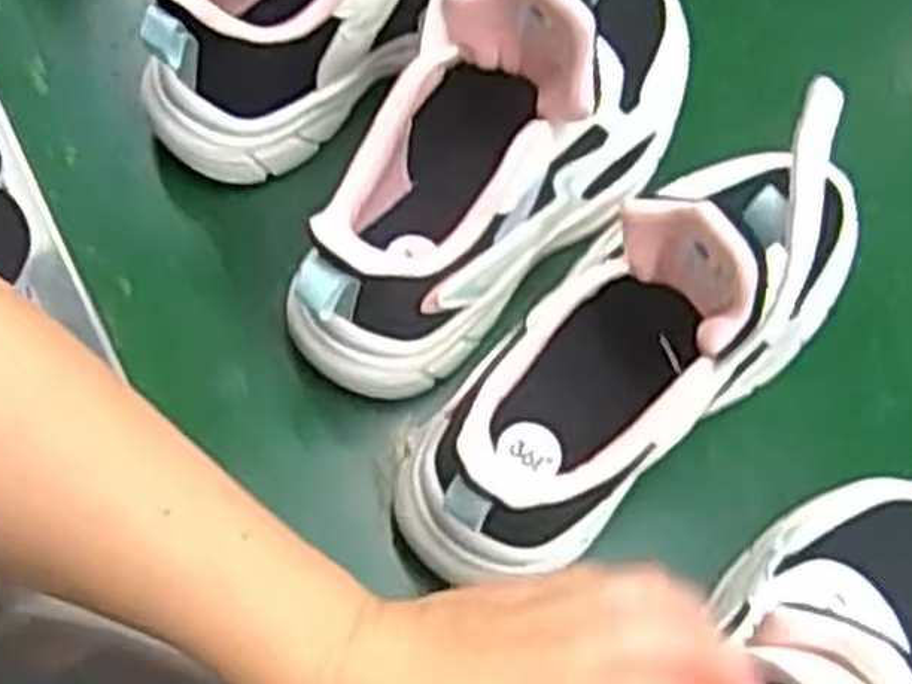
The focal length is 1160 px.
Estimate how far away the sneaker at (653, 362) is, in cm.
44.5
